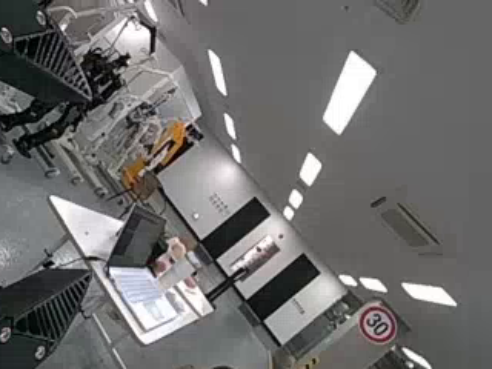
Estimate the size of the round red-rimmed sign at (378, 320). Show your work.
True span: about 44.5 cm
Edges: (378, 306), (378, 343)
Span in the image = 343 - 306 = 37 px
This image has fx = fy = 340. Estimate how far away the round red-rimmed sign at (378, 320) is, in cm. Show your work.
Depth = focal length * true span / span in the image = 340 * 44.5 / 37 = 408.9 cm
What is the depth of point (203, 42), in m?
5.586
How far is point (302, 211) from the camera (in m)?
7.516
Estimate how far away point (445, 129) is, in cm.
242.2
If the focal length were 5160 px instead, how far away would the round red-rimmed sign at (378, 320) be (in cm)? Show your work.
Depth = focal length * true span / span in the image = 5160 * 44.5 / 37 = 6205.9 cm
